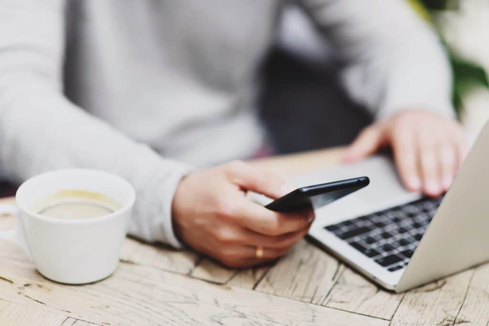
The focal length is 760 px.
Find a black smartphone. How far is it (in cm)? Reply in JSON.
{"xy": [317, 195], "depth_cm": 59.5}
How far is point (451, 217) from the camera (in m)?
0.607
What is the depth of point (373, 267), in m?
0.656
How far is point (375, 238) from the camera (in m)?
0.689
